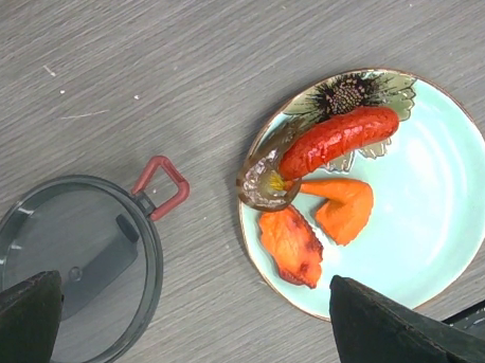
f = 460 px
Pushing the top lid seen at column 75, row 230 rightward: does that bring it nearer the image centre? Yes.
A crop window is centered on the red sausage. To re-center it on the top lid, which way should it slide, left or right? Left.
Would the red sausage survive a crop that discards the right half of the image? No.
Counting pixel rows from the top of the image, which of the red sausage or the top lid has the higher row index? The top lid.
